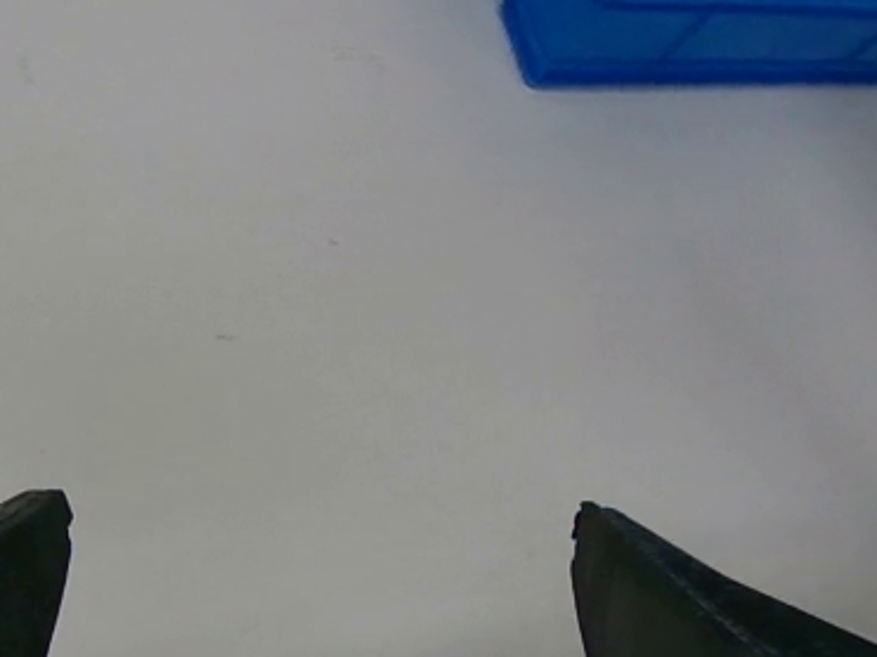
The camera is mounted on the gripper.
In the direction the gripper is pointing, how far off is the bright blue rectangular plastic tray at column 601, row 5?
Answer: around 377 mm
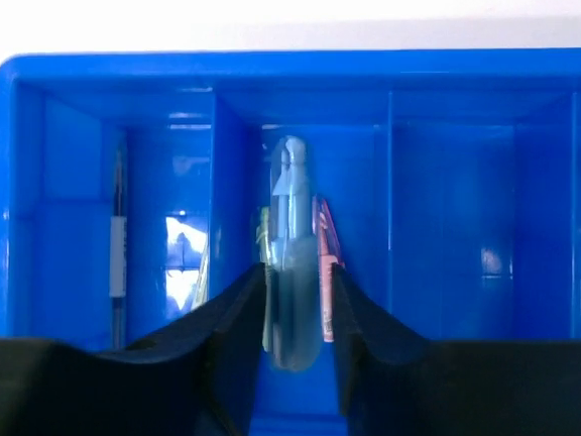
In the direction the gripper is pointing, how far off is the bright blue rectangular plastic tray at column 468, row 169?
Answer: around 91 mm
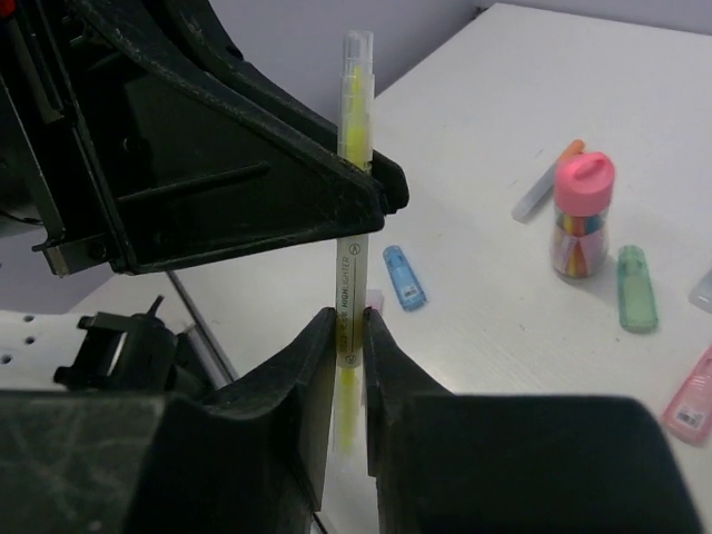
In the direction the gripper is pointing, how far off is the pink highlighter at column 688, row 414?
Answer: around 37 mm
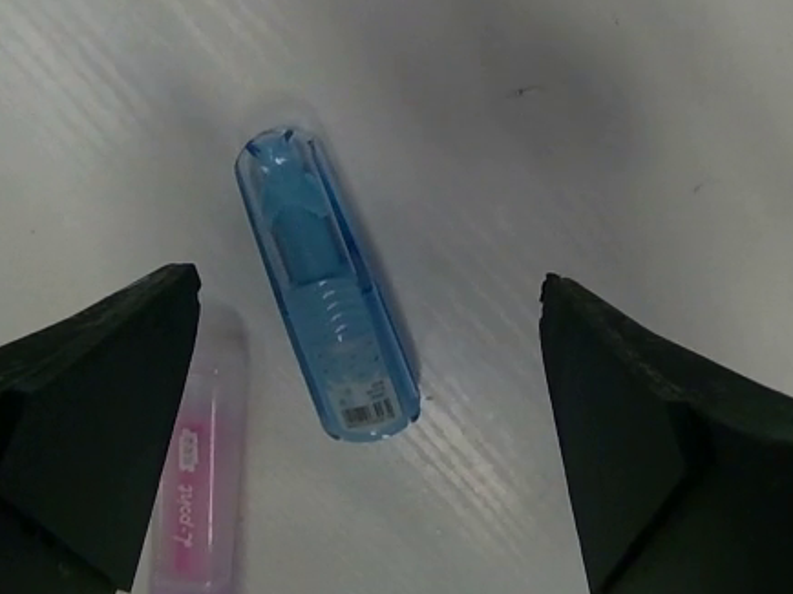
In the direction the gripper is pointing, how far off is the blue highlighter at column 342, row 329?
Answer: around 6 mm
